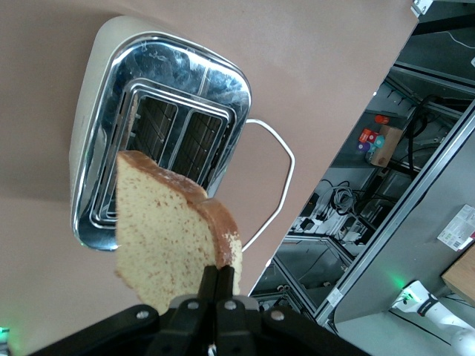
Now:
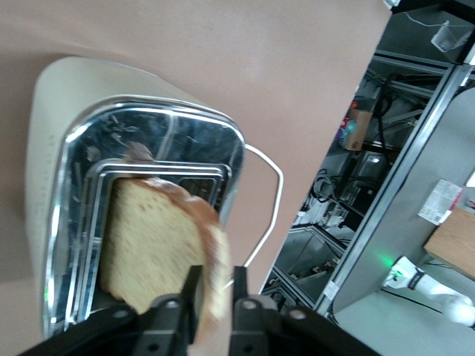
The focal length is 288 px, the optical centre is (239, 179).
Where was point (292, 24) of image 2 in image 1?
[317, 17]
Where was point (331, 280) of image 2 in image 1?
[336, 287]
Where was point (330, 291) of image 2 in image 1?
[334, 298]
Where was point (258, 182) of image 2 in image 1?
[270, 161]
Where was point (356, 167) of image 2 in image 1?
[381, 186]
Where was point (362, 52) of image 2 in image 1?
[385, 54]
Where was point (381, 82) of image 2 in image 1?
[417, 102]
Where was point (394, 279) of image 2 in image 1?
[404, 301]
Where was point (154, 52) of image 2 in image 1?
[192, 24]
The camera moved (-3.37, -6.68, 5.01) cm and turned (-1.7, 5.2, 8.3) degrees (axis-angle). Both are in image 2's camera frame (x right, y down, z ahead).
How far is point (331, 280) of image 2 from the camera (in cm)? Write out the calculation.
Match in image 1: (336, 287)
Lens distortion: small
With the camera's turn undone = (336, 287) rotated by (1.7, -5.2, -8.3) degrees = (320, 262)
Parallax in y = 262 - 280 = -18 px
Pixels from centre = 262 - 179 = 83 px
Depth = (focal length * move down - pixels from centre * move ahead) / parallax = (288 * (-6.68) - 83 * 5.01) / (-18) = (-1923.84 - 415.83) / (-18) = -2339.67 / (-18) = 130.0 cm
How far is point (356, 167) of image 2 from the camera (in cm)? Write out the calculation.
Match in image 1: (381, 186)
Lens distortion: small
With the camera's turn undone = (381, 186) rotated by (1.7, -5.2, -8.3) degrees = (349, 159)
Parallax in y = 159 - 167 = -8 px, too small to triangulate
Depth by eye ~ 214.1 cm
